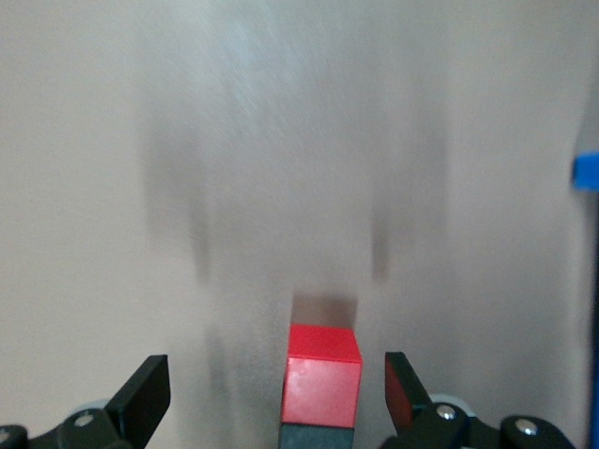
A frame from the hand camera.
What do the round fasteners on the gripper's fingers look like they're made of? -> They look like shiny metal.
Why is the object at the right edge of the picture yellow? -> It's blue, not yellow.
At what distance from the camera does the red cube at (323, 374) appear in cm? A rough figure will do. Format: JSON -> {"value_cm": 15}
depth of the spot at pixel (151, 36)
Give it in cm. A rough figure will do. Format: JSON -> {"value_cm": 18}
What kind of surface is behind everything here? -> It's a plain, pale grey surface with a slight sheen and some soft shadows.
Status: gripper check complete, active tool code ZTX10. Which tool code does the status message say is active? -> ZTX10
